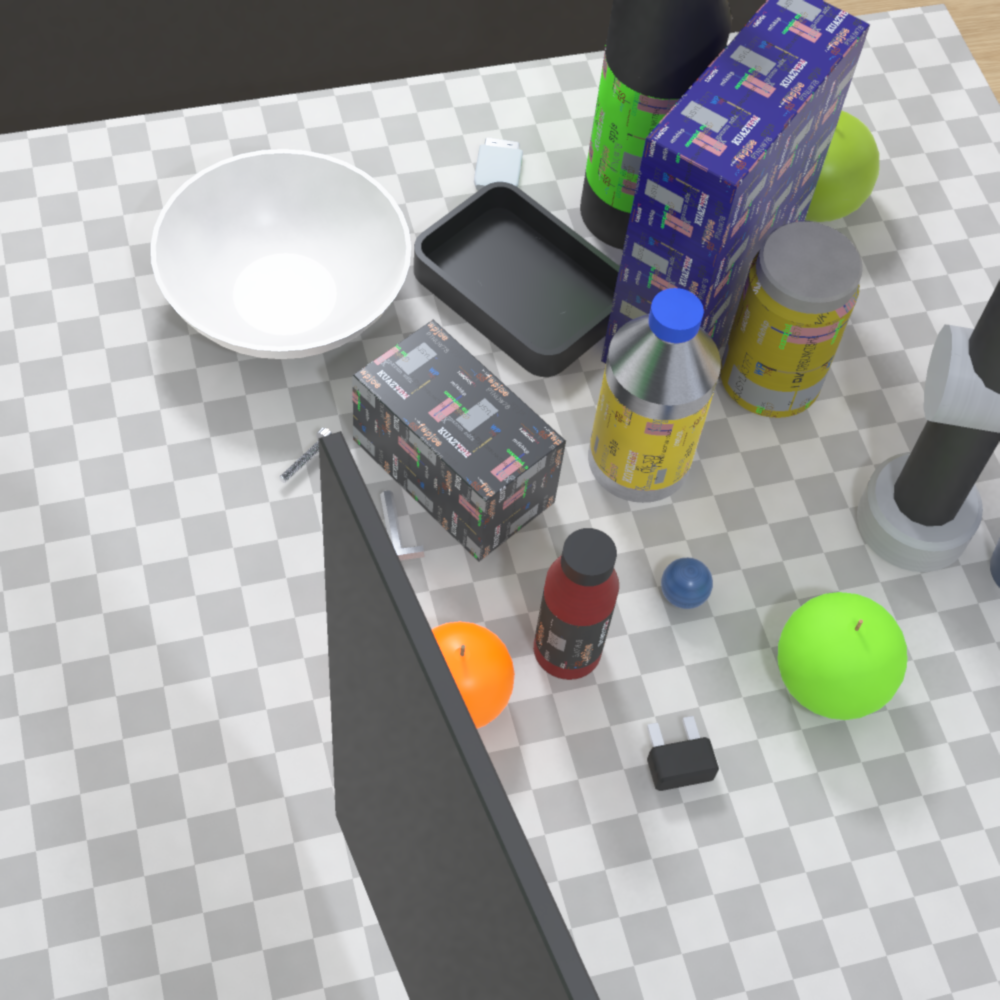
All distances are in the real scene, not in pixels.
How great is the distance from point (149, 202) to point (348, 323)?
18.1 cm

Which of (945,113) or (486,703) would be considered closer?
(486,703)

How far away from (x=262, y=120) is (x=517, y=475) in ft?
1.302

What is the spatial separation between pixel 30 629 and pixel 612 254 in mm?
476

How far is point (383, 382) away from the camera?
3.378 ft

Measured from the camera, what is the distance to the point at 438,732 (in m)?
0.519

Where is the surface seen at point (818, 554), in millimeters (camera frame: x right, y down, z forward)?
(203, 35, 1073)

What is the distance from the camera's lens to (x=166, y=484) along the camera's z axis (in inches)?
42.03

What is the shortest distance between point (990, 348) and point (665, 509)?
254 millimetres

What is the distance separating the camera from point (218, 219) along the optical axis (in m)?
1.151

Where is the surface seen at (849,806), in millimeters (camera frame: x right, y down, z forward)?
(205, 180, 986)

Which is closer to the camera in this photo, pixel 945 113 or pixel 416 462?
pixel 416 462

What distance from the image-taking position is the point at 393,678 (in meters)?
0.563

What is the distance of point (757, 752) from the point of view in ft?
3.280

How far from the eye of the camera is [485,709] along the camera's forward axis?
3.140ft

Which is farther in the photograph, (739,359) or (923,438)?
(739,359)

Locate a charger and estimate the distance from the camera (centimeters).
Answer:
[681, 758], 97.4 centimeters

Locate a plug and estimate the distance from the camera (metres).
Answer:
[498, 163], 1.218 metres

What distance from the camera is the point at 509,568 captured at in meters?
1.053
